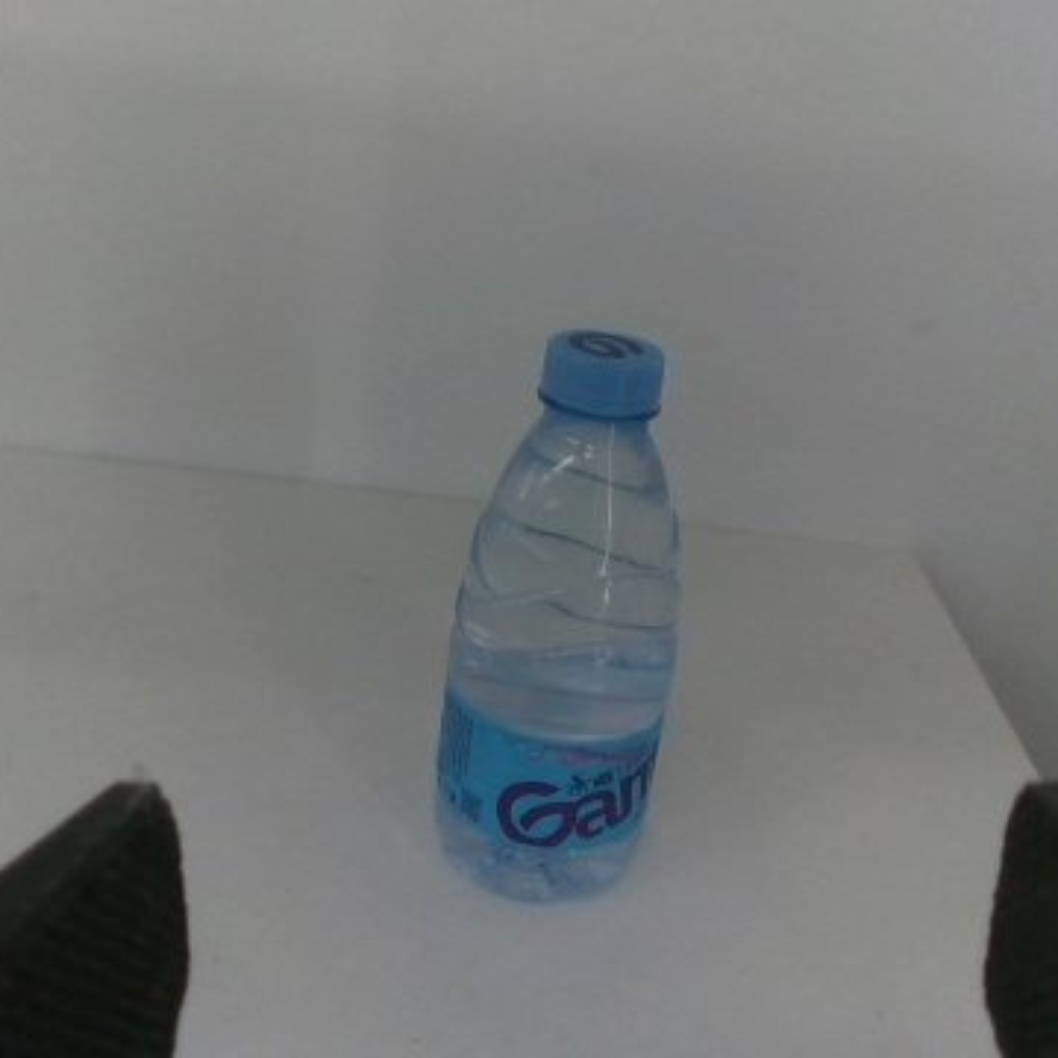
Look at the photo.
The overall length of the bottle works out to 0.164 metres.
